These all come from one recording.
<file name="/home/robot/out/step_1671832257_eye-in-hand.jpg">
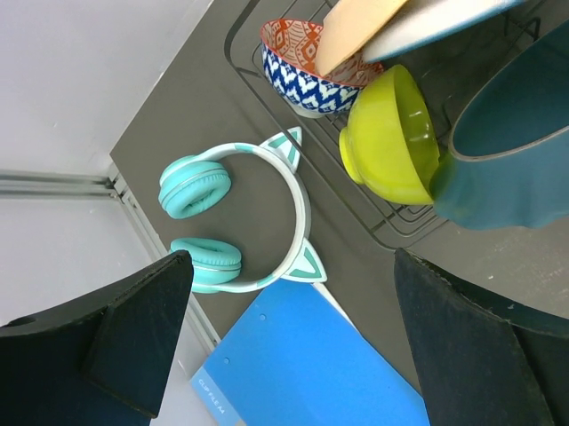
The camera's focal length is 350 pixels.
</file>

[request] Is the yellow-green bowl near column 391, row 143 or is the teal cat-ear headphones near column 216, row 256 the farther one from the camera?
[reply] The teal cat-ear headphones
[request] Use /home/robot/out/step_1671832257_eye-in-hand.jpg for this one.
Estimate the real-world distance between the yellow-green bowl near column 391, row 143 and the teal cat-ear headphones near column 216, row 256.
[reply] 245 millimetres
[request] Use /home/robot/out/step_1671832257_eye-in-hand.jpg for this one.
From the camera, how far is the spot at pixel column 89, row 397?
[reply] 79 millimetres
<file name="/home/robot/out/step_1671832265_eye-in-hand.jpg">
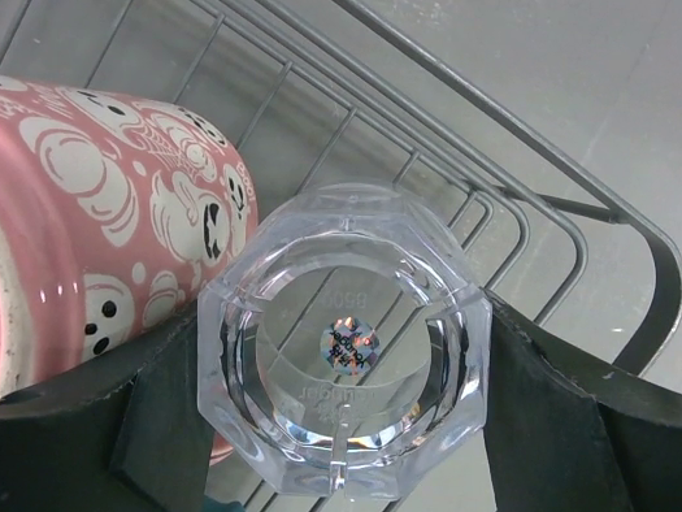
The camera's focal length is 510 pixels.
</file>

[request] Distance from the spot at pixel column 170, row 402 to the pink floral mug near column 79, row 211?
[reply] 41 millimetres
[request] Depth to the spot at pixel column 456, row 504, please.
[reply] 284 millimetres
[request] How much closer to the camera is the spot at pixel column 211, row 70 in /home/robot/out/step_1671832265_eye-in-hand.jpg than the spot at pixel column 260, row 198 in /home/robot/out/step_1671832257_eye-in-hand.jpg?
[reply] 226 millimetres
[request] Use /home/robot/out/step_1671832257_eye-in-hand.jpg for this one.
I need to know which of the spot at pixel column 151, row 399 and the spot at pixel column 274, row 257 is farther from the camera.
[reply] The spot at pixel column 274, row 257
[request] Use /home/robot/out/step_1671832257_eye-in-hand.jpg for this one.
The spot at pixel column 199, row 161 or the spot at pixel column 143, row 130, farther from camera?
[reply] The spot at pixel column 143, row 130
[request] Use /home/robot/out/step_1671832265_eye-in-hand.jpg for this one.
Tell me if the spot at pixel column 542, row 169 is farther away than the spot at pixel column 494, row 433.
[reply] Yes
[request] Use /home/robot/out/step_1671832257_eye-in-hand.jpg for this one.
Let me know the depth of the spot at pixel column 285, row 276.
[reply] 390 millimetres
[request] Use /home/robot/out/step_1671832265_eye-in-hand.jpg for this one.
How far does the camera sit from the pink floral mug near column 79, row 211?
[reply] 93 millimetres
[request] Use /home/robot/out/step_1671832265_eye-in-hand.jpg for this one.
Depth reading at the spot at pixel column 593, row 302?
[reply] 251 millimetres
